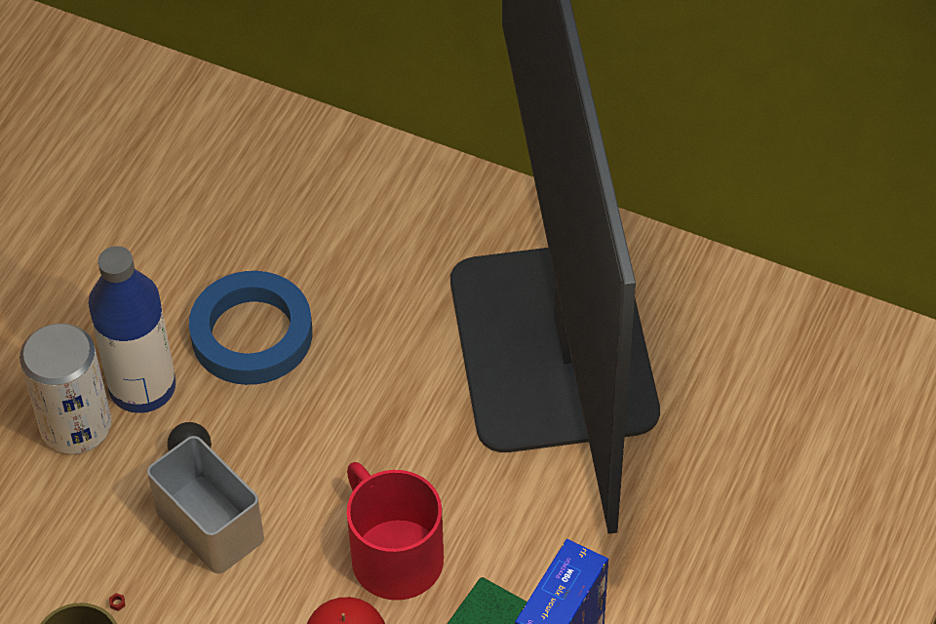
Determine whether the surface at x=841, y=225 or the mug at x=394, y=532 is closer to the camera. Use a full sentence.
The surface at x=841, y=225 and the mug at x=394, y=532 differ in depth, and the closer of them is the mug at x=394, y=532.
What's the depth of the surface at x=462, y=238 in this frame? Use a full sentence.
In this image, the depth of the surface at x=462, y=238 is roughly 240 cm.
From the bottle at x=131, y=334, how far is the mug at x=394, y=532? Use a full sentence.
The bottle at x=131, y=334 and the mug at x=394, y=532 are 29 cm apart.
